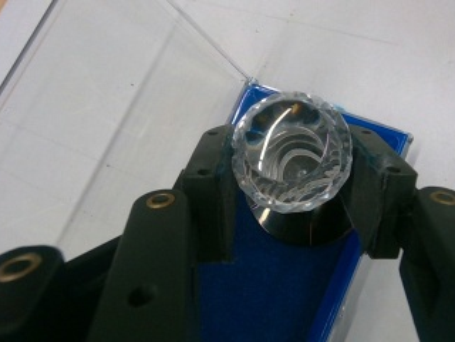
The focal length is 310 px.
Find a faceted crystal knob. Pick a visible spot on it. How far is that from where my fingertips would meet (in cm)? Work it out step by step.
Where the fingertips would meet: pixel (285, 158), depth: about 10.8 cm
Faceted crystal knob: pixel (290, 140), depth: about 9.7 cm
Ahead = object depth - fingertip depth = 9.7 - 10.8 = -1.1 cm
Right of the fingertips: about 0.1 cm
Down from the fingertips: about -0.5 cm
Total distance = sqrt(ahead^2 + right^2 + down^2) = sqrt((-1.1)^2 + 0.1^2 + (-0.5)^2) = 1.2 cm
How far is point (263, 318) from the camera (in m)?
0.135
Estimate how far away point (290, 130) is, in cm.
9.7
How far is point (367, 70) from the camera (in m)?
0.167
